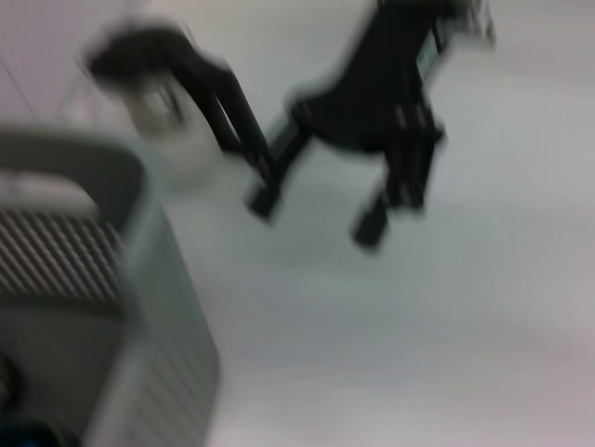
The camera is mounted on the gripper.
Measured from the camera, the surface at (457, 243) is 45.3 centimetres away.
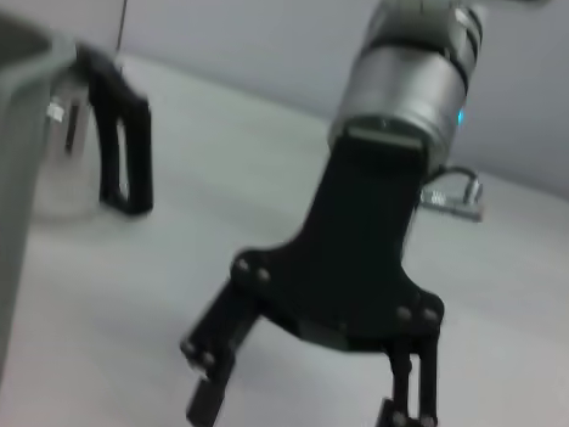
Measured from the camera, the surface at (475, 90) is 86.2 centimetres away.
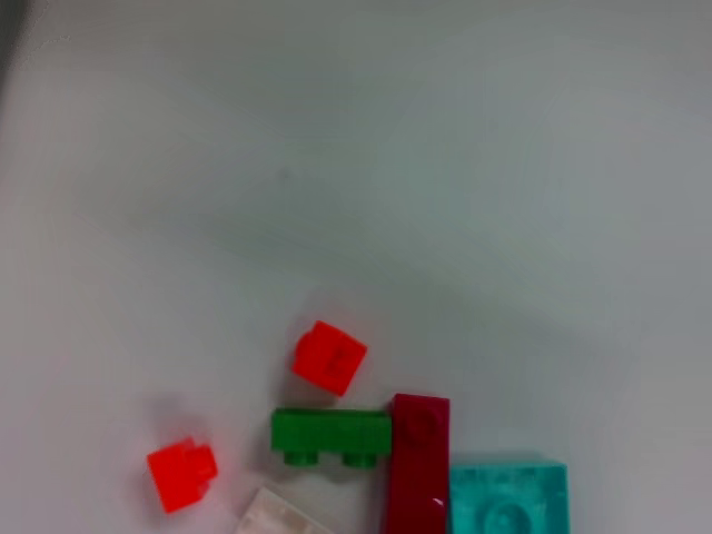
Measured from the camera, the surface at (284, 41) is 20.2 centimetres away.
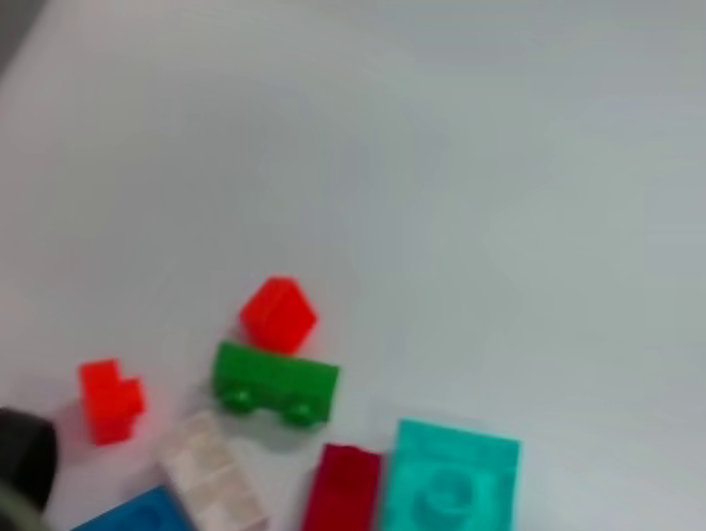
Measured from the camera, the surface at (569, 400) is 29.5 centimetres away.
